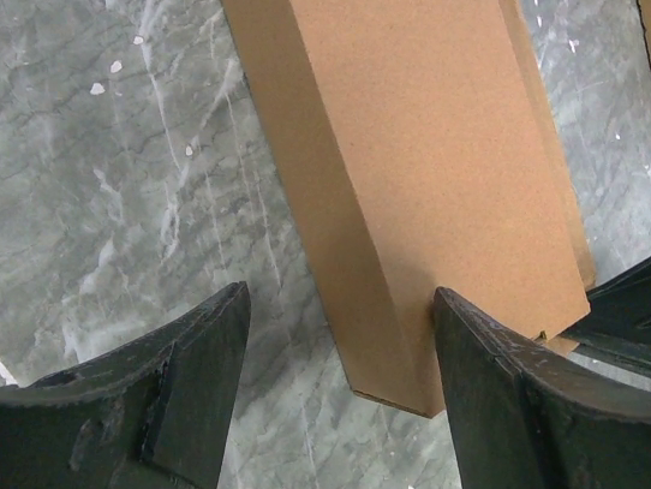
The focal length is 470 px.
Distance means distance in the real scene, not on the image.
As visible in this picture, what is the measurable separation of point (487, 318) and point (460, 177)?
61mm

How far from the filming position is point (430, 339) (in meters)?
0.150

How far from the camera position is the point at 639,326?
0.186 m

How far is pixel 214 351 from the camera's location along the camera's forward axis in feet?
0.378

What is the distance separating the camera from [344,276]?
0.539 feet

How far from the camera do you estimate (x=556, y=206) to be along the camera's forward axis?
0.180 m

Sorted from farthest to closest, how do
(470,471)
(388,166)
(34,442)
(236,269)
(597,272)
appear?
(597,272)
(236,269)
(388,166)
(470,471)
(34,442)

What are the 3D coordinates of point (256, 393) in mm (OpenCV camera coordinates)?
(-25, 54, 174)

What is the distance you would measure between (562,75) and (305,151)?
211 millimetres

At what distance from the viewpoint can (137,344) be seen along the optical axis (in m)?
0.096

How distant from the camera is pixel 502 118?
17.2cm

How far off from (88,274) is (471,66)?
0.150 metres

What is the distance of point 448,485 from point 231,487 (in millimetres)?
100

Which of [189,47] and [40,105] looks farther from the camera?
[189,47]

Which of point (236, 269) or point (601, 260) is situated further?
point (601, 260)

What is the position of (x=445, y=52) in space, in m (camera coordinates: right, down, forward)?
(0.042, -0.068, 0.163)

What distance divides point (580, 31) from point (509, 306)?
234mm

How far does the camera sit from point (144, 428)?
0.081 metres

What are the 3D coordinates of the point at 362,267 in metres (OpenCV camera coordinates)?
(0.012, 0.007, 0.154)

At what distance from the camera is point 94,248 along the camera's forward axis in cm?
15.5

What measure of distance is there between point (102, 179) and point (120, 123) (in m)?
0.021

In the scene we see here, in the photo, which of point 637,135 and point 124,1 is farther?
point 637,135

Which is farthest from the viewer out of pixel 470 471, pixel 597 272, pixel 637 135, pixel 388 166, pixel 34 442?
pixel 637 135
